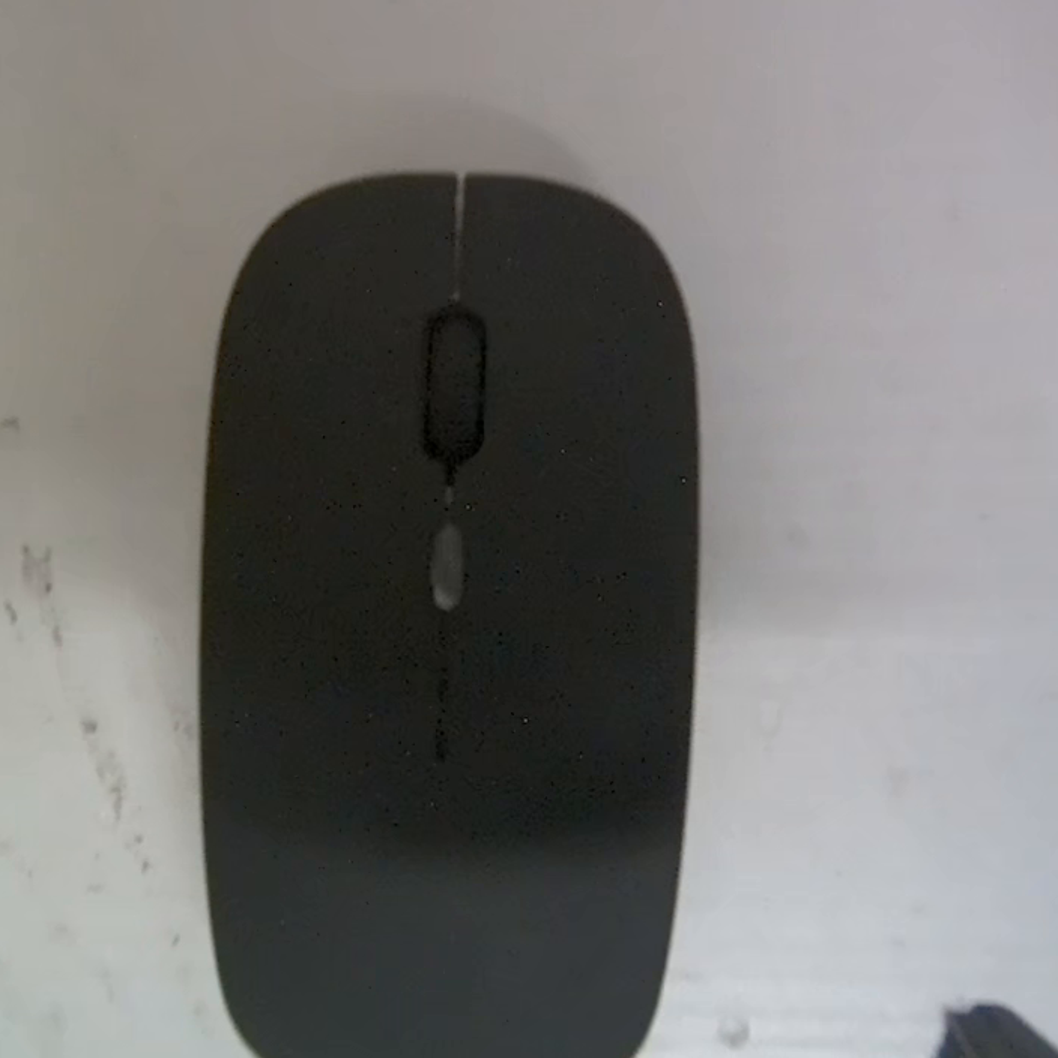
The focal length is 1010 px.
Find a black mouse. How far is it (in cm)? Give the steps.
Pixel: (457, 433)
Edge pixels: (201, 634), (694, 651)
Size in the image = sqrt((694 - 201)^2 + (651 - 634)^2) = 493 px
Actual size: about 5.7 cm
Distance from the camera = focal length * actual size / size in the image = 1010 * 5.7 / 493 = 11.7 cm
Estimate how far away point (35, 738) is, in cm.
13.9
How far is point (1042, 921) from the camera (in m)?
0.135
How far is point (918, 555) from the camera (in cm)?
13.1
